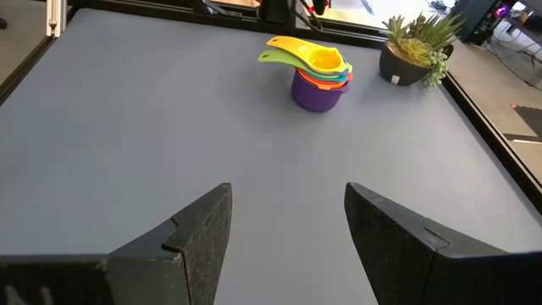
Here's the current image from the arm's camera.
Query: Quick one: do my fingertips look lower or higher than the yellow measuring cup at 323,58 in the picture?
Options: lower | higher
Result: lower
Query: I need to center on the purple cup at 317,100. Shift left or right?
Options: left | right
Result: right
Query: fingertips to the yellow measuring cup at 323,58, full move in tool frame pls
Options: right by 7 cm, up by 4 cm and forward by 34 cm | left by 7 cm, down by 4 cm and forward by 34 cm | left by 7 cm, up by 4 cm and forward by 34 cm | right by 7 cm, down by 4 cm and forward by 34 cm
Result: right by 7 cm, up by 4 cm and forward by 34 cm
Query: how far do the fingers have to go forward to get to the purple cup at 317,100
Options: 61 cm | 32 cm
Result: 32 cm
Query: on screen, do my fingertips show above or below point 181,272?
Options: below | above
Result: above
